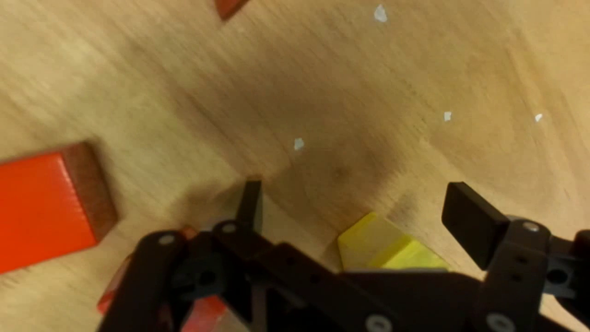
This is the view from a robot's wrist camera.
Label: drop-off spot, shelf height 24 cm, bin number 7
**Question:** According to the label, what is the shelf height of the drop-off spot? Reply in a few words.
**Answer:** 24 cm

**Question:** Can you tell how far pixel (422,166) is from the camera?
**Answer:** Roughly 18.2 centimeters

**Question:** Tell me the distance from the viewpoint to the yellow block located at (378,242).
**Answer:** Roughly 15.4 centimeters

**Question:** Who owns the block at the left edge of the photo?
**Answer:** The photo doesn't show who owns it, so I can't tell.

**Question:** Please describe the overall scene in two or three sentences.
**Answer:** A black gripper reaches in over a light wooden surface. Several brightly painted pieces lie around it, some of them partly hidden or cut off by the edge of the view. A few tiny pale flecks are scattered on the wood.

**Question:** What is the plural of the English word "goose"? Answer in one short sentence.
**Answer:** The plural of "goose" is "geese".

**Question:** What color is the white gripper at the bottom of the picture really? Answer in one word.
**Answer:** Black

